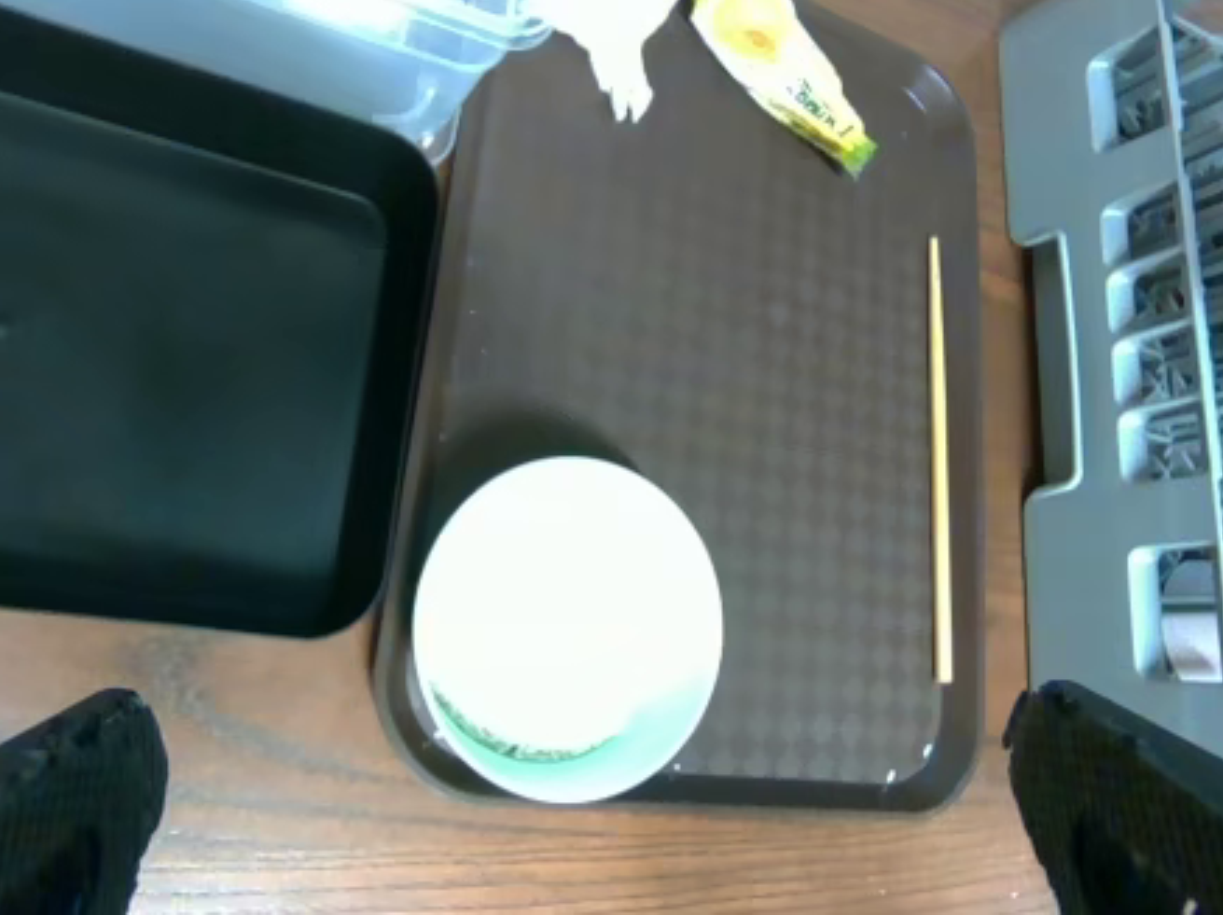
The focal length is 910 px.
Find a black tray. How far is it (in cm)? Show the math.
Pixel: (54, 258)
Edges: (5, 604), (62, 33)
Span in the image = √((62 - 5)² + (604 - 33)²) = 574 px
Actual span ≈ 18.9 cm
Depth = focal length · actual span / span in the image = 910 · 18.9 / 574 = 30.0 cm
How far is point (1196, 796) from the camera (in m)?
0.07
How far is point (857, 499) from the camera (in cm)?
44.8
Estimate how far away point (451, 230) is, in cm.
37.6
